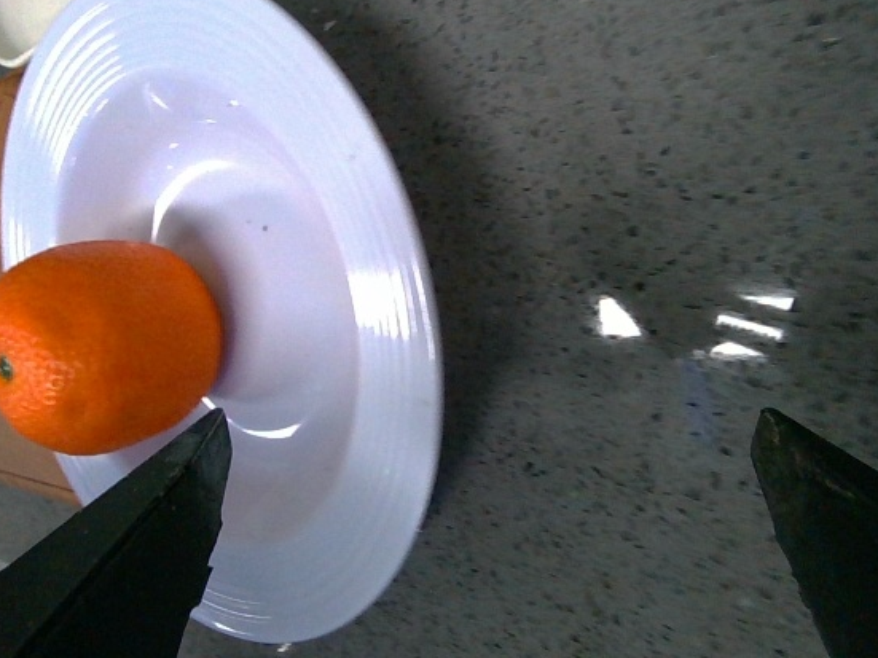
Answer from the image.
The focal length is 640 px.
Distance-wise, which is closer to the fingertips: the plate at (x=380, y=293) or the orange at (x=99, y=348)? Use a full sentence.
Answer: Comparing the plate at (x=380, y=293) with the orange at (x=99, y=348), the fingertips are nearer to the plate.
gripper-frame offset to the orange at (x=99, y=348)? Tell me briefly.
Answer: Shift 104 mm left, 39 mm down and 74 mm forward.
